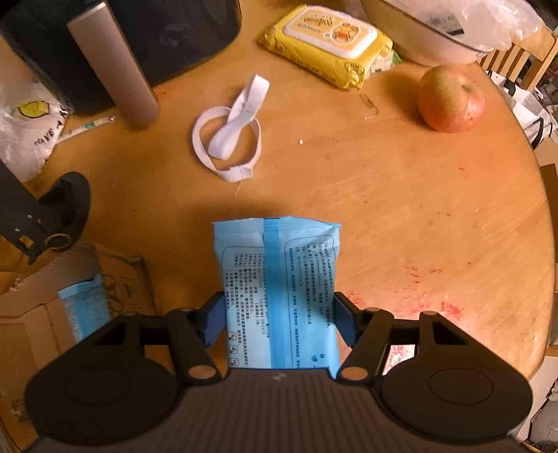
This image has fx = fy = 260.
1. I want to know how far the wooden table at [400, 208] is from the camera. It may not be in the frame, in which case answer "missing".
~8.6 inches
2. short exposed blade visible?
no
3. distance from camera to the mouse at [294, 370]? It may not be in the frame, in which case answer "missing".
missing
